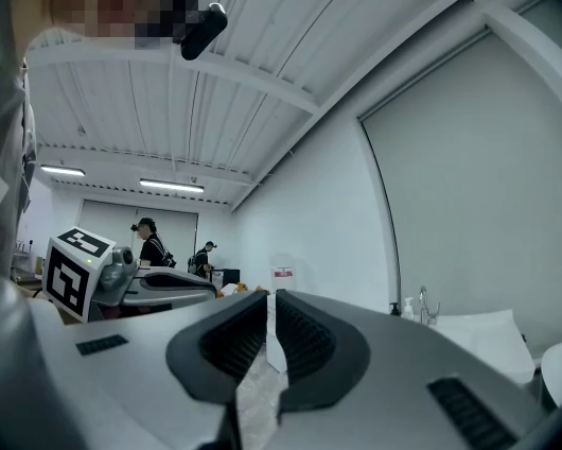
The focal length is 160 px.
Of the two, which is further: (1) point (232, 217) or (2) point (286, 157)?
(1) point (232, 217)

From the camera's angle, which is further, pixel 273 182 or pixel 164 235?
pixel 164 235

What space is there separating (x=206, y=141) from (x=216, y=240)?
285.0 centimetres

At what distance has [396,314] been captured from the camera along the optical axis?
0.826m

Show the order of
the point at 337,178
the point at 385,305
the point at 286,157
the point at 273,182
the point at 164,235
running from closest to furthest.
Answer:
the point at 385,305
the point at 337,178
the point at 286,157
the point at 273,182
the point at 164,235

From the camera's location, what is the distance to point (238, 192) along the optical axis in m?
3.835

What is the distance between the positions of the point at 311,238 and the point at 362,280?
2.327 ft

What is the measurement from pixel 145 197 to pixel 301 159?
4.296 metres

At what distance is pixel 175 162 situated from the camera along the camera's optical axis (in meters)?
2.325

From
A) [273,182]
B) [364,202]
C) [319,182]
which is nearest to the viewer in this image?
[364,202]

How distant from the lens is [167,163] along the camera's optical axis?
88.97 inches

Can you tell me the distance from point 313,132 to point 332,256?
148.5cm

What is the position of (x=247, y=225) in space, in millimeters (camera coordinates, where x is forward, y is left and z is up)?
(3637, 769, -16)

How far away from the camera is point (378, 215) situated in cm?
109.4

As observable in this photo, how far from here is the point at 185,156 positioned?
7.419 ft

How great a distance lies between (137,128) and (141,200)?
2789 millimetres

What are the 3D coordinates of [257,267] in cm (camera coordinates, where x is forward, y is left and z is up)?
(293.0, 43.8, -80.6)

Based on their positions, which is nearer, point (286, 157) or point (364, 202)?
point (364, 202)

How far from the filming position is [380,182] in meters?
1.222

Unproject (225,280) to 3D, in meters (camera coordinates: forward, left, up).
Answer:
(3.595, 1.305, -1.342)

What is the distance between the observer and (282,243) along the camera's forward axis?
2232mm

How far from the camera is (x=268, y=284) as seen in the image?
2.465 metres

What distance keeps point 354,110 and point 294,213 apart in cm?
135.7
